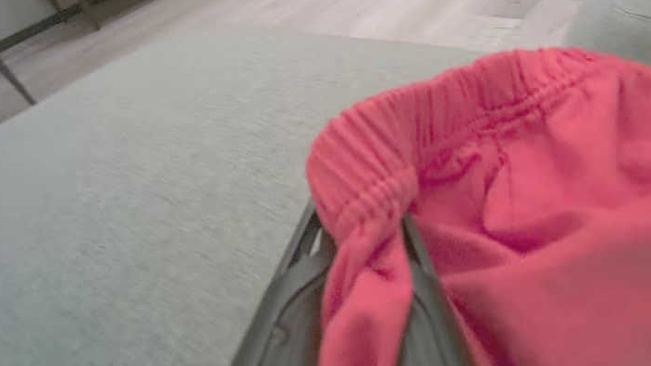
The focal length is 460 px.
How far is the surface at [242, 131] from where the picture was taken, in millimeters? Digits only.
288
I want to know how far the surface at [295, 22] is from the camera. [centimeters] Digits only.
138.0
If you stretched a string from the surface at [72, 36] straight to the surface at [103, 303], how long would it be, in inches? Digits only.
75.0
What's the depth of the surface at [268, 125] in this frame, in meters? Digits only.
0.286
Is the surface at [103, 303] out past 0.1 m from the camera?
yes
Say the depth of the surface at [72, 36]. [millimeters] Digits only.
1780
